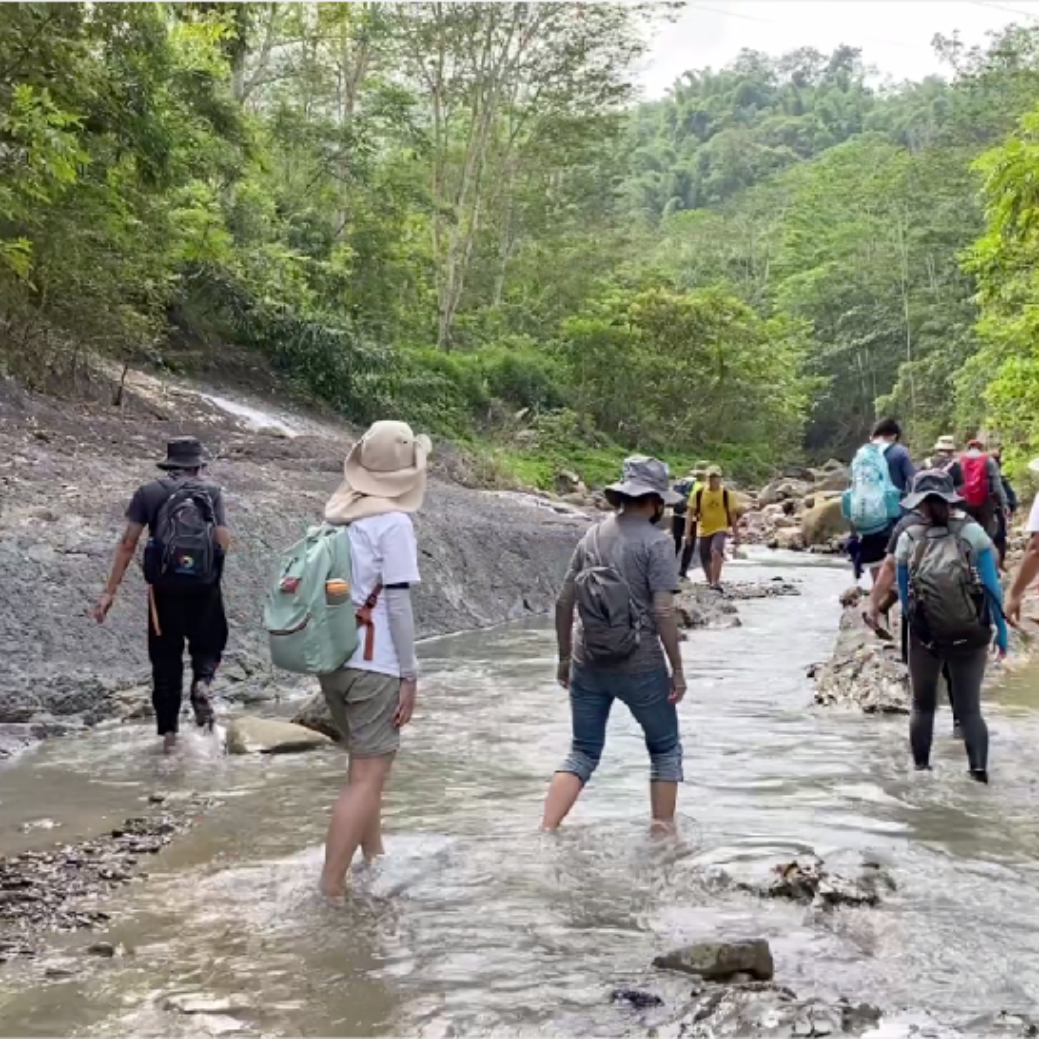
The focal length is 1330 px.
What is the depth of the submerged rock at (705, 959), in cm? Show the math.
Endpoints: (652, 963), (773, 959)
Actual size ~ 37.5 cm
Apparent size = sqrt((773 - 652)**2 + (963 - 959)**2) = 121 px
Depth = focal length * actual size / apparent size = 1330 * 37.5 / 121 = 412.2 cm
